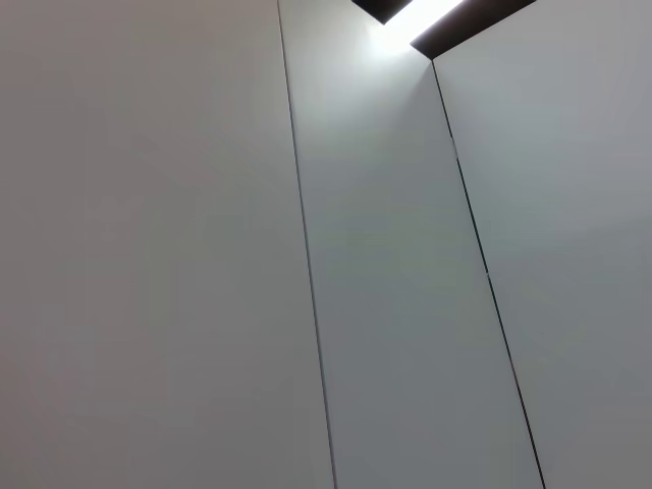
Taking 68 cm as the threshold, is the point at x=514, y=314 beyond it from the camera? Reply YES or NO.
YES.

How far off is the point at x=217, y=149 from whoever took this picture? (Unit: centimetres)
62.7 cm.

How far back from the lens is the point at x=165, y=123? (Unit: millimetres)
582 mm.

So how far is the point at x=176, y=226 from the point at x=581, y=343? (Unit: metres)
0.641 m.

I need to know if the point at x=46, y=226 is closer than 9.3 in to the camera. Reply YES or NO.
NO.

